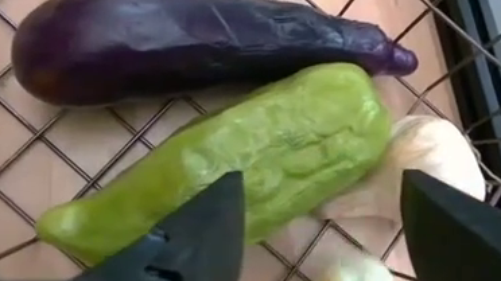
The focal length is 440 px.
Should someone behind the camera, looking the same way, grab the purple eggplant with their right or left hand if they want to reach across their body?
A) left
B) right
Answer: B) right
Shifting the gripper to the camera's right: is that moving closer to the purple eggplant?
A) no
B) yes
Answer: A) no
